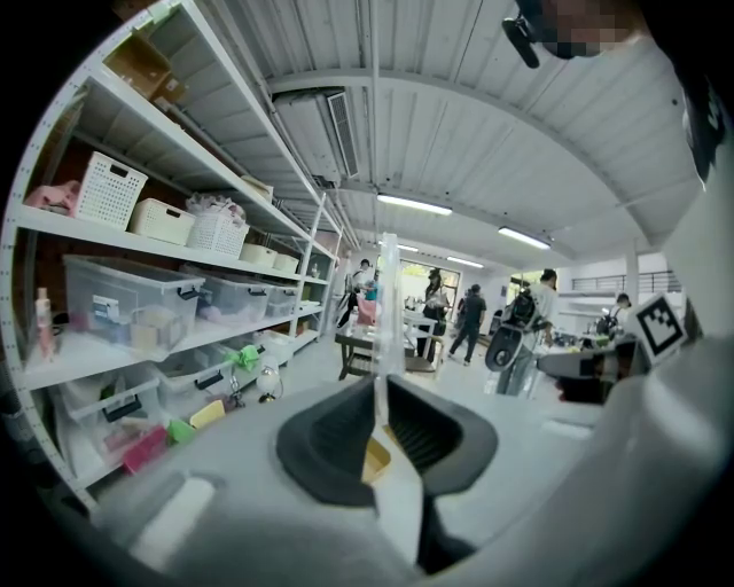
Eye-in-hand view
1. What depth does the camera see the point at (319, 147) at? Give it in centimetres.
~167.0 cm.
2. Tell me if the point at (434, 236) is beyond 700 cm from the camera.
No.
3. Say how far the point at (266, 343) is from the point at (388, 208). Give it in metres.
~3.409 m.
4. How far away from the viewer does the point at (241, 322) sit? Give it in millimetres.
~1001 mm.
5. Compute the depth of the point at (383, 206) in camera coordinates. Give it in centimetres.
~352.2 cm.
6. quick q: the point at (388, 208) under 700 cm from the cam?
Yes.
